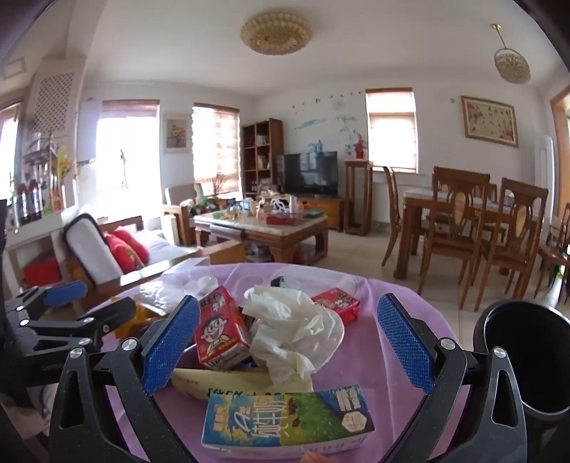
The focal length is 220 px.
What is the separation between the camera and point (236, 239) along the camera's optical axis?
2066 mm

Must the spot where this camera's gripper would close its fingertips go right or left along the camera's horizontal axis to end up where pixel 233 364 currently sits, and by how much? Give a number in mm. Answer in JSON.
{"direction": "left", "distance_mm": 45}

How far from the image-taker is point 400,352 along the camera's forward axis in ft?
0.26

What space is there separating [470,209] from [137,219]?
11.187 feet

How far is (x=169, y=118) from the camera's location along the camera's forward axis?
2935 millimetres

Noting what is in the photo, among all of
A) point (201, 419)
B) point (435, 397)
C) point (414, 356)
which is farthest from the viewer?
point (201, 419)

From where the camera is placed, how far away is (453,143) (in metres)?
2.40

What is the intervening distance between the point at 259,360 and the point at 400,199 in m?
3.52

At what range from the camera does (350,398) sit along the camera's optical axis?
0.382 ft

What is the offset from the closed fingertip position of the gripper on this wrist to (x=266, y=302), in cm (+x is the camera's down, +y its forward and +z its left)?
(1.9, 5.7, 1.7)

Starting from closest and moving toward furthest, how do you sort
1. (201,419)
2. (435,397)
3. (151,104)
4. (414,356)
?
(435,397)
(414,356)
(201,419)
(151,104)

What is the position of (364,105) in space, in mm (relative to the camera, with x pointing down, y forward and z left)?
(-2252, 3062, -1333)

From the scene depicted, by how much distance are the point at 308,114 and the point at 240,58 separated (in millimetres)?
1695

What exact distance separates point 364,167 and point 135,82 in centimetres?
397.3

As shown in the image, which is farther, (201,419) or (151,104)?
(151,104)

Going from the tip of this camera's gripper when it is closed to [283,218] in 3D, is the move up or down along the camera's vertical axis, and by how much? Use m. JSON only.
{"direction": "up", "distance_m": 0.218}

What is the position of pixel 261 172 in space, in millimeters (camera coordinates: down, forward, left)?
(-1317, 4275, 473)

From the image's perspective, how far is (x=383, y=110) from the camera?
9.661ft

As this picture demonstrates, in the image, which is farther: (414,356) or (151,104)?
(151,104)

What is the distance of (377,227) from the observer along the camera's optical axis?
11.006 ft

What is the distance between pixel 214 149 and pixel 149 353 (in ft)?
14.22

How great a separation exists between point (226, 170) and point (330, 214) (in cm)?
220.4

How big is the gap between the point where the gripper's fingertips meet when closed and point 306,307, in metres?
0.07

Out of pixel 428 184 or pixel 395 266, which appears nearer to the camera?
pixel 395 266

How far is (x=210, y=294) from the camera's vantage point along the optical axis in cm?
21.2

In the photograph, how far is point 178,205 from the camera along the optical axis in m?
2.92

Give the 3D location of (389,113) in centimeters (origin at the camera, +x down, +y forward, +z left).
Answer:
(-205.3, 290.2, -171.0)
